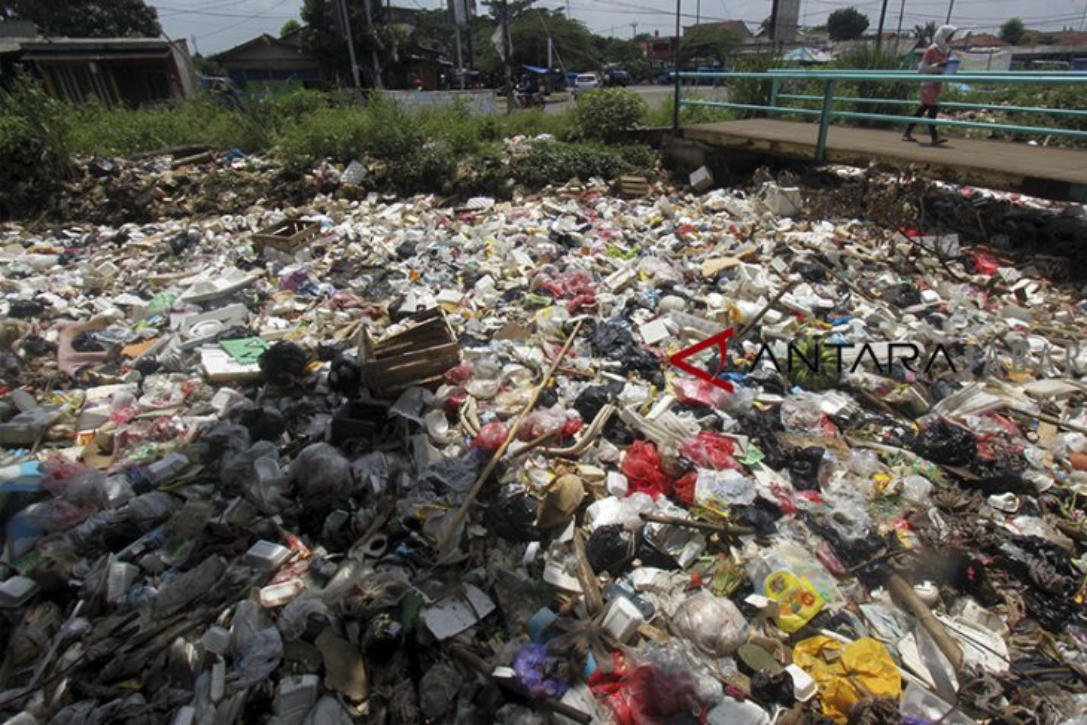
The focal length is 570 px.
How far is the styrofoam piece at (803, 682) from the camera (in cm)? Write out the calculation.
Edges: (792, 663), (805, 702)
Real size: about 14.4 cm
Apparent size = sqrt((805 - 792)^2 + (702 - 663)^2) = 41 px
Distance = focal length * real size / apparent size = 570 * 14.4 / 41 = 200.2 cm
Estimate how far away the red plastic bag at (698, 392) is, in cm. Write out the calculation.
Edges: (672, 382), (732, 394)
Real size: about 38.0 cm
Apparent size = sqrt((732 - 672)^2 + (394 - 382)^2) = 61 px
Distance = focal length * real size / apparent size = 570 * 38.0 / 61 = 355.1 cm
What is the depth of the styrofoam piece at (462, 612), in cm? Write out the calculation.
Edges: (428, 630), (486, 593)
Real size: about 27.5 cm
Apparent size = sqrt((486 - 428)^2 + (630 - 593)^2) = 69 px
Distance = focal length * real size / apparent size = 570 * 27.5 / 69 = 227.2 cm
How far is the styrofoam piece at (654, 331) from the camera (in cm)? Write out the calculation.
Edges: (640, 336), (667, 327)
Real size: about 21.5 cm
Apparent size = sqrt((667 - 640)^2 + (336 - 327)^2) = 28 px
Distance = focal length * real size / apparent size = 570 * 21.5 / 28 = 437.7 cm
